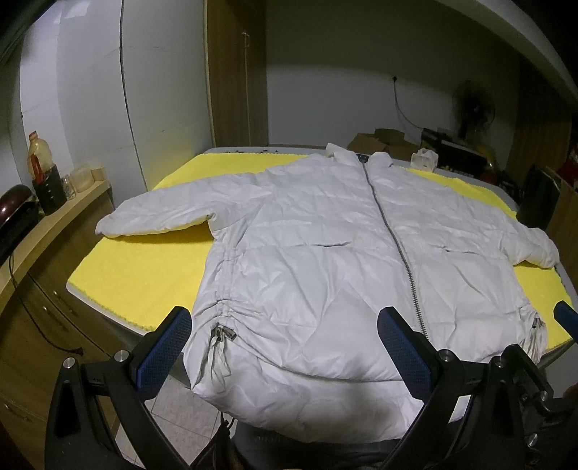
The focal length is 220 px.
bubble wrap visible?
Nope
Point to a white puffer jacket, then give the depth in mm.
(x=325, y=260), 295 mm
The surface at (x=186, y=197) is how far from the camera? [mm] A rough figure will do.
Around 470 mm
Depth to the yellow table cover at pixel (x=144, y=267), please. [mm] A rough figure will do.
Around 325 mm
